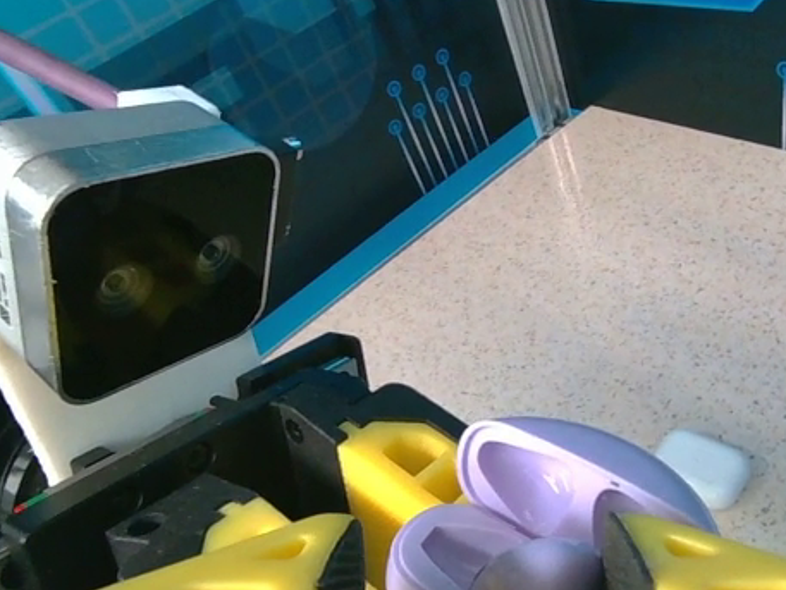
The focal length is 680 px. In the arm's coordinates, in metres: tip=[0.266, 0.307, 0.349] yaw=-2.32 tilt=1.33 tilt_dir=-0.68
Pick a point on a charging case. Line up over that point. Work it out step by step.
Charging case: pixel (539, 479)
Where the gripper would land: (489, 563)
Gap right in the image ≈ 0.006 m
Gap up in the image ≈ 0.018 m
Image right, in the arm's axes = (cos(yaw), sin(yaw)) = (cos(-2.32), sin(-2.32)) = (-0.681, -0.732)
Image up, in the arm's axes = (-sin(yaw), cos(yaw)) = (0.732, -0.681)
Move = gap right × image right + gap up × image up = 0.006 × (-0.681, -0.732) + 0.018 × (0.732, -0.681) = (0.009, -0.017) m
Goal = tip + move = (0.266, 0.307) + (0.009, -0.017) = (0.275, 0.290) m
Length of the move = √(0.009² + (-0.017)²) = 0.019 m
Already lined up (within 0.02 m)? 0.019 < 0.02, so yes
